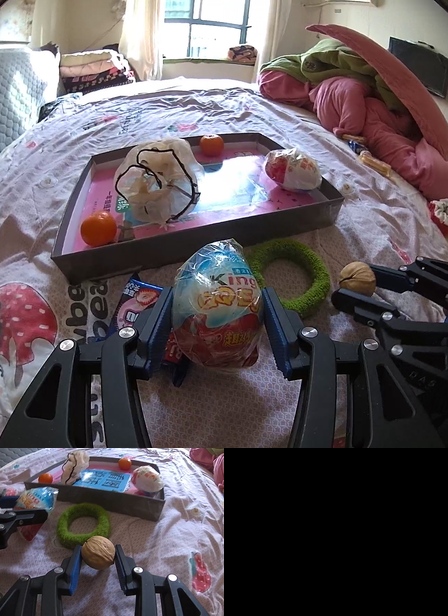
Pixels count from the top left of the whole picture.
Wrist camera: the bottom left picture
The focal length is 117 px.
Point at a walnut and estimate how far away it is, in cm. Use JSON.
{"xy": [98, 552], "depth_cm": 10.0}
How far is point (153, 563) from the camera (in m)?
0.118
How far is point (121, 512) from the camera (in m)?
0.183
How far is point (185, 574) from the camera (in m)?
0.092
